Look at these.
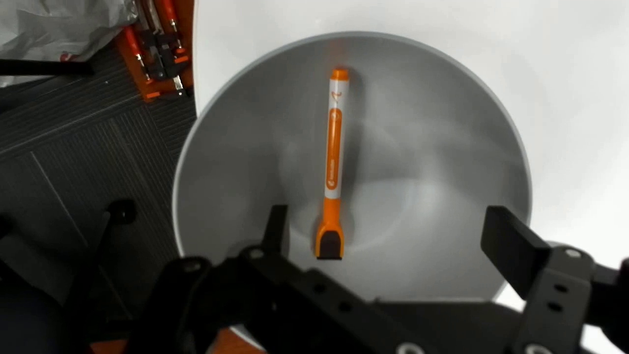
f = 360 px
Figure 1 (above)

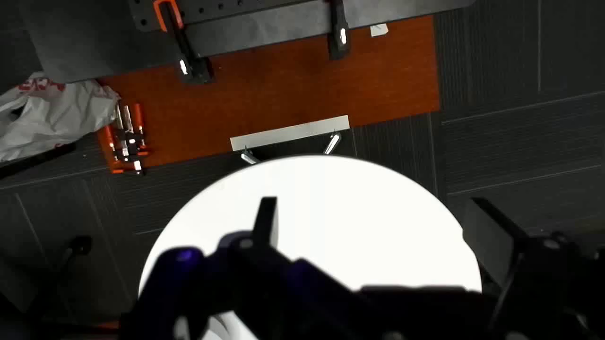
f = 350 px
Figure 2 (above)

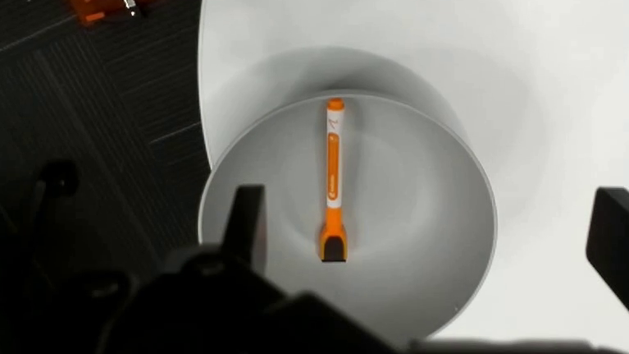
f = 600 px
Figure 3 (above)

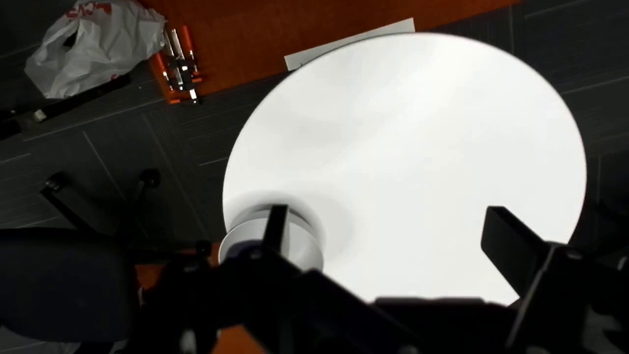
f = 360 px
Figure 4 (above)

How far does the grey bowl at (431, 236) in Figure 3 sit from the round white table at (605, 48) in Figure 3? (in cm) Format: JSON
{"answer_cm": 16.0}
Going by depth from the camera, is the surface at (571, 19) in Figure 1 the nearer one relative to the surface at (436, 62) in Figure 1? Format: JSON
{"answer": false}
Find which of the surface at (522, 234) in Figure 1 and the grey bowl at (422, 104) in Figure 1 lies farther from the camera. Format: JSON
{"answer": "grey bowl at (422, 104) in Figure 1"}
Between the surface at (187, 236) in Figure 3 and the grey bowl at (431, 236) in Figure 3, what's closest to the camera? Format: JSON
{"answer": "grey bowl at (431, 236) in Figure 3"}
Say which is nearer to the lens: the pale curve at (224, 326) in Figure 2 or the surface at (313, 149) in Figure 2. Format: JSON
{"answer": "pale curve at (224, 326) in Figure 2"}
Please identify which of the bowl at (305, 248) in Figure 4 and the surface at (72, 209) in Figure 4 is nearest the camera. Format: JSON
{"answer": "bowl at (305, 248) in Figure 4"}
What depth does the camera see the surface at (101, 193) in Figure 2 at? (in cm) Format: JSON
{"answer_cm": 126.9}
